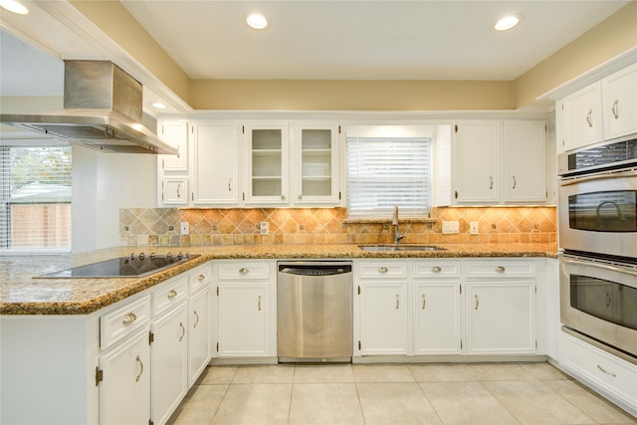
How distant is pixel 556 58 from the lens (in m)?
2.46

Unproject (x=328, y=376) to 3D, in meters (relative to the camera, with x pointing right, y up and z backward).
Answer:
(0.08, -1.30, -2.34)

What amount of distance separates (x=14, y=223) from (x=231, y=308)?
269cm

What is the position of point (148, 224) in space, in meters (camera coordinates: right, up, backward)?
(-1.74, -0.12, -3.01)

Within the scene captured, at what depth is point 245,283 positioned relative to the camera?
250cm

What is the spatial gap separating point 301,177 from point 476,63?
189cm

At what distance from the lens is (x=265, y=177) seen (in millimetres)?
2867

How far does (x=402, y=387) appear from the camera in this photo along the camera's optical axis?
7.17 feet

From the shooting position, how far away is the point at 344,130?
2.86 meters

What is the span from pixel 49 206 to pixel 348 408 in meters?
3.53

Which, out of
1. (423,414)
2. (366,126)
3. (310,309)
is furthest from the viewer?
(366,126)

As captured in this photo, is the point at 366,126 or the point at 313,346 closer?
the point at 313,346

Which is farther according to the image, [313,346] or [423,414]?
[313,346]

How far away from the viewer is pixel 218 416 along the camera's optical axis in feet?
6.19

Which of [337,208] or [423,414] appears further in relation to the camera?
[337,208]

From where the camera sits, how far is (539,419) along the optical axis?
1849 millimetres

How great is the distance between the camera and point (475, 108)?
2.96m

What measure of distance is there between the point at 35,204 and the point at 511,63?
16.2 feet

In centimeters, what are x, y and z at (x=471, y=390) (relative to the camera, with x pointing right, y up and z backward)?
(111, -130, -214)

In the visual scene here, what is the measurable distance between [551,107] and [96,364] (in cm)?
374

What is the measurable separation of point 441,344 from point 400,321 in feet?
1.30

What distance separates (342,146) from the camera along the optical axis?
9.31ft

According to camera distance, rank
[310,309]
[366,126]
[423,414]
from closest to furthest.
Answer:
[423,414], [310,309], [366,126]
